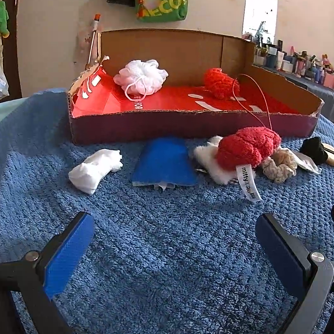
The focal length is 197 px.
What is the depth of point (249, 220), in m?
0.136
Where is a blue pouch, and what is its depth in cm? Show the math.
Pixel: (164, 162)
Edges: (134, 168), (191, 159)
Size in pixels = √((191 − 134)² + (168 − 159)²) = 58 px
Real size ≈ 5.6 cm
Depth = focal length × real size / size in pixels = 197 × 5.6 / 58 = 19.0 cm
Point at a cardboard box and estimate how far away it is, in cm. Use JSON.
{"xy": [194, 120], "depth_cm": 21.1}
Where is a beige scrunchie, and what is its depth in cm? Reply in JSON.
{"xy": [279, 165], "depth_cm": 18.4}
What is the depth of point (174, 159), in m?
0.181
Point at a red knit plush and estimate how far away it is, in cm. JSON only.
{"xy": [248, 146], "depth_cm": 16.1}
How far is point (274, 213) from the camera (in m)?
0.142
